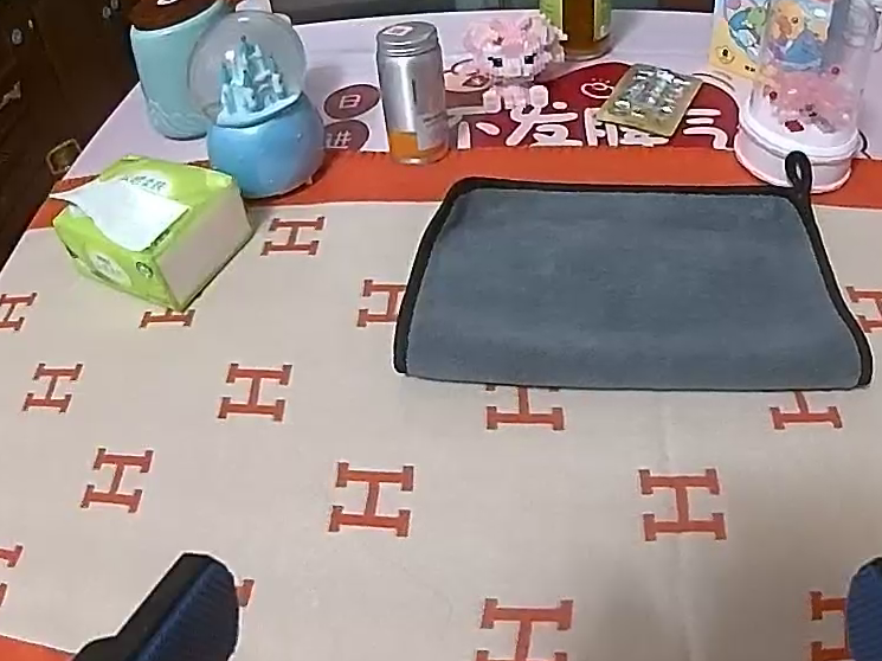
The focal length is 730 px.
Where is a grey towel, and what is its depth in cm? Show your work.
Pixel: (631, 289)
Edges: (410, 274), (834, 274)
Size in pixels = 834 − 410 = 424 px
Physical size ≈ 30.0 cm
Depth = focal length × physical size ÷ size in pixels = 730 × 30.0 ÷ 424 = 51.7 cm
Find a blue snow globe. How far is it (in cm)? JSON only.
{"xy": [259, 109], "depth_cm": 52.6}
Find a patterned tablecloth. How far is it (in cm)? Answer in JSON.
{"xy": [539, 501], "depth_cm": 39.8}
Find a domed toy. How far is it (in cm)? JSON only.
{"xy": [800, 94], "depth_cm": 51.9}
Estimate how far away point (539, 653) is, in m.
0.34
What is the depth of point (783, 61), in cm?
50.3
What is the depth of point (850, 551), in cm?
37.1
